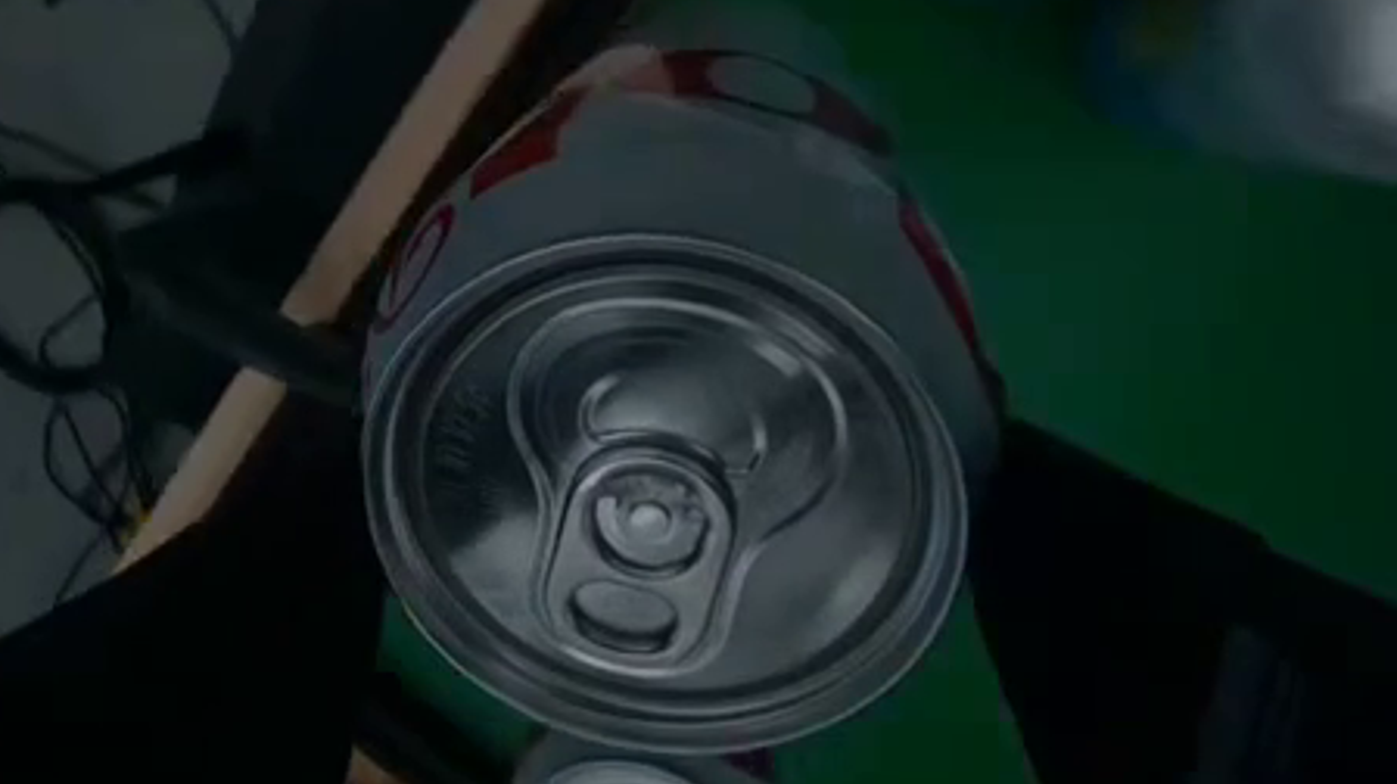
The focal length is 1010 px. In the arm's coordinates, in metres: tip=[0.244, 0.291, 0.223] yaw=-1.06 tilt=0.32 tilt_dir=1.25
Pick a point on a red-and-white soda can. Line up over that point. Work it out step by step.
Red-and-white soda can: at (661, 490)
Where the gripper would land: (651, 473)
Error right in the picture ≈ 0.002 m
Error up in the picture ≈ 0.002 m
Picture right, in the arm's axes = (cos(yaw), sin(yaw)) = (cos(-1.06), sin(-1.06)) = (0.489, -0.872)
Picture up, in the arm's axes = (-sin(yaw), cos(yaw)) = (0.872, 0.489)
Move = error right × picture right + error up × picture up = 0.002 × (0.489, -0.872) + 0.002 × (0.872, 0.489) = (0.003, -0.001) m
New position = tip + move = (0.244, 0.291) + (0.003, -0.001) = (0.247, 0.290) m
Distance to move = √(0.003² + (-0.001)²) = 0.003 m
Lined up before the move (within 0.02 m)? 0.003 < 0.02, so yes
